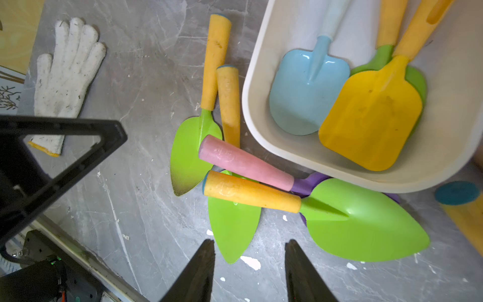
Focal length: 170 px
With a tolerance of 40 millimeters, is the gripper pointed at the green shovel located at column 327, row 211?
no
State whether the storage box located at column 257, row 105 appears left or right of the gripper.
right
Given the gripper's current pointing direction, how far ahead of the fingertips is the storage box located at column 257, row 105, in millimeters? A rough figure will do.
111 millimeters
